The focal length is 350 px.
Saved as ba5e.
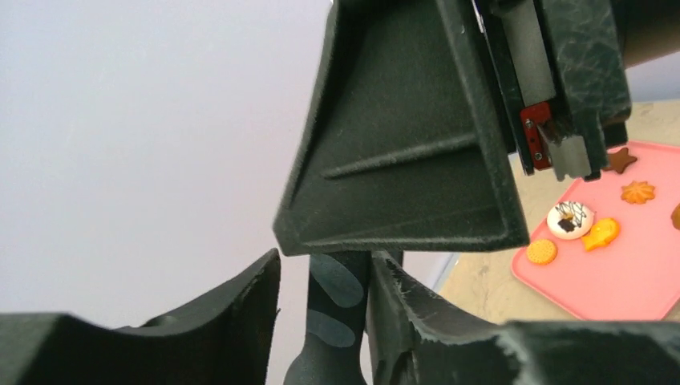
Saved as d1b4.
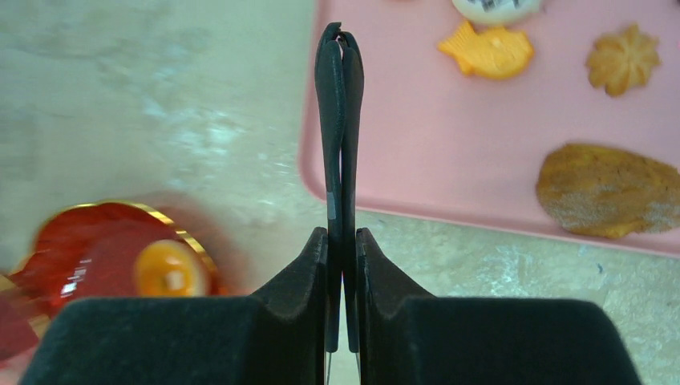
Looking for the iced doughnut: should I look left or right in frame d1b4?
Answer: left
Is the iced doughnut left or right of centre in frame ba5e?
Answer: right
